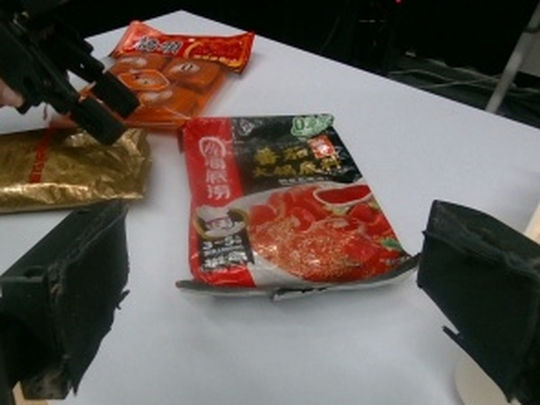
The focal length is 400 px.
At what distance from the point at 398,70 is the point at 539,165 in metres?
1.837

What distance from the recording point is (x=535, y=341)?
0.227 feet

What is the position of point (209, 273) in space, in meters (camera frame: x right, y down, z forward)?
(-0.035, 0.041, 0.227)

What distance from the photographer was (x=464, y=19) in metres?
1.986

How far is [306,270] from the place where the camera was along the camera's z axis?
236 millimetres

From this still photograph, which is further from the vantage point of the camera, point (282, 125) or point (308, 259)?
point (282, 125)

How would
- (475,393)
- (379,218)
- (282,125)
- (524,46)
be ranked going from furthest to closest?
(524,46) > (282,125) > (379,218) > (475,393)

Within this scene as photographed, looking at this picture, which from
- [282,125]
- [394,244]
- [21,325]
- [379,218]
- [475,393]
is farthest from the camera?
[282,125]

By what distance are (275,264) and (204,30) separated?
0.512 m

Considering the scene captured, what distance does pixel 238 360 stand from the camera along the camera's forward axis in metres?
0.226

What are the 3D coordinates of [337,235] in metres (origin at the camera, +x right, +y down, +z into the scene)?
(0.041, 0.020, 0.252)

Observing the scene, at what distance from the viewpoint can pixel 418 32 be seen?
2.139m

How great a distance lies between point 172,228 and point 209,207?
3.9cm

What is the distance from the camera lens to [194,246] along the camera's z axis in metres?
0.247

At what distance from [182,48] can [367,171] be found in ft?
1.068

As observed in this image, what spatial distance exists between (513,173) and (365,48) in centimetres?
160.0

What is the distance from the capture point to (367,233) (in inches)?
10.37

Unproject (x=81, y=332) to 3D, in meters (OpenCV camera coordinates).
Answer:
(-0.035, 0.024, 0.070)

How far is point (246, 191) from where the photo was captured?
304 millimetres

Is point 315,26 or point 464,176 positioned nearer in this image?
point 464,176

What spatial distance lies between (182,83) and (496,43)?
200.8 cm

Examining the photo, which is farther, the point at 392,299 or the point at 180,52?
the point at 180,52

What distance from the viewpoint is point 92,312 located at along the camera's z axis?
0.075 metres
